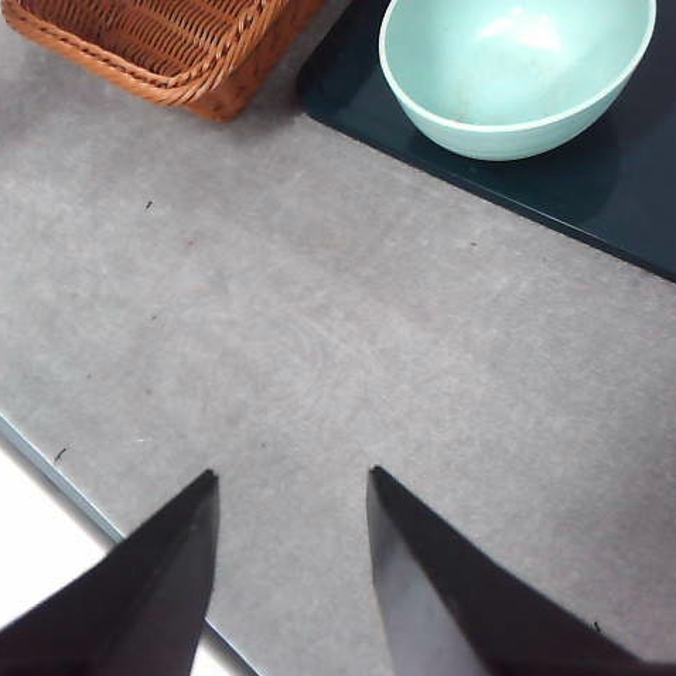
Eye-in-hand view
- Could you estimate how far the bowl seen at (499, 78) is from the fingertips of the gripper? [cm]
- approx. 30.4 cm
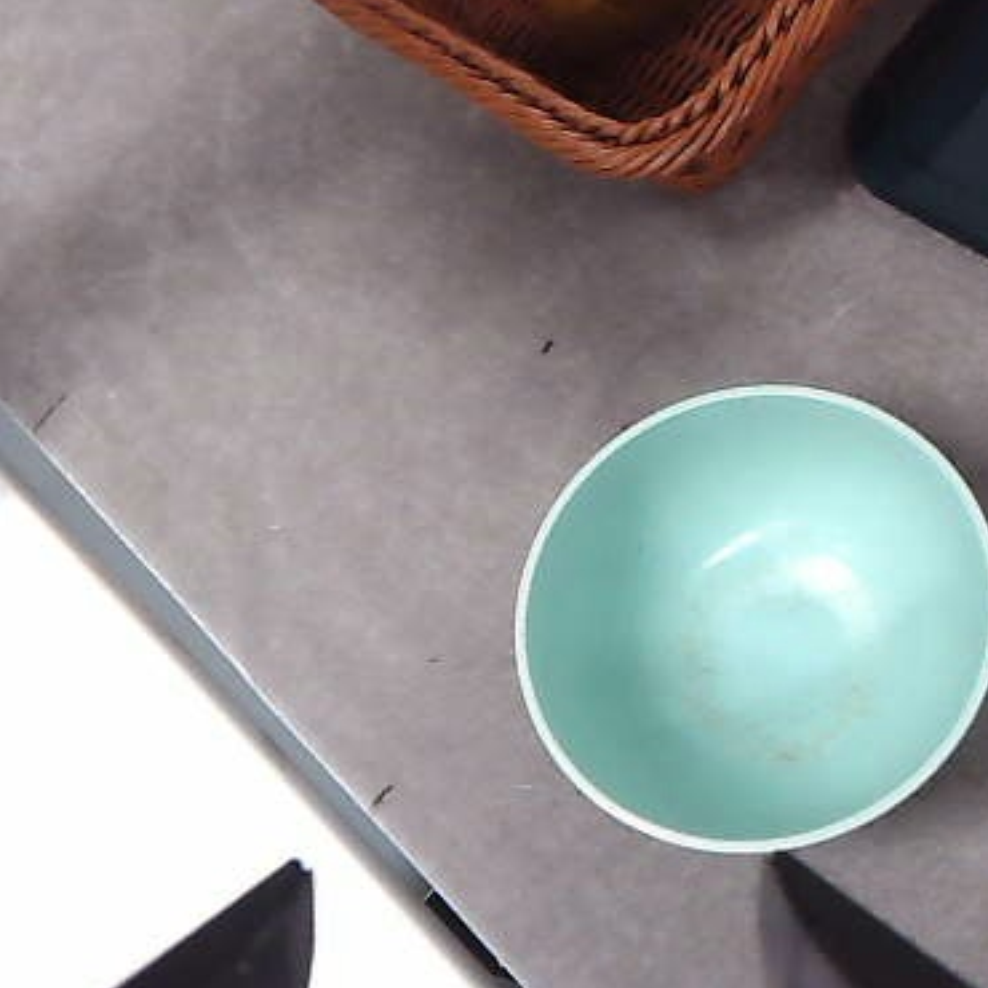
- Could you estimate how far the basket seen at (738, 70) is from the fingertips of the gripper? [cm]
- approx. 27.8 cm
